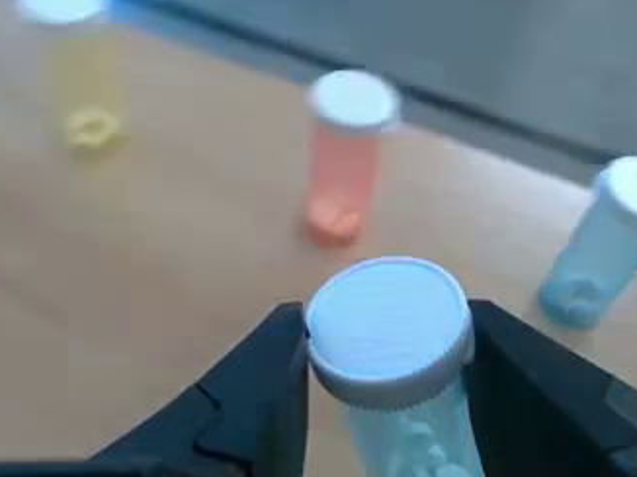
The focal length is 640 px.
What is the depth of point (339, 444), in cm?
18.9
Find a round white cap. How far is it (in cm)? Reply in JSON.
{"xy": [389, 345], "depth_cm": 9.8}
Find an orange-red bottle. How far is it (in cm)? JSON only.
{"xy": [354, 100], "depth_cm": 19.6}
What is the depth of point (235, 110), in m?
0.278
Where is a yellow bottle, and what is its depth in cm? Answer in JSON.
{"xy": [65, 6], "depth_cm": 20.9}
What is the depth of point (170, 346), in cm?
20.3
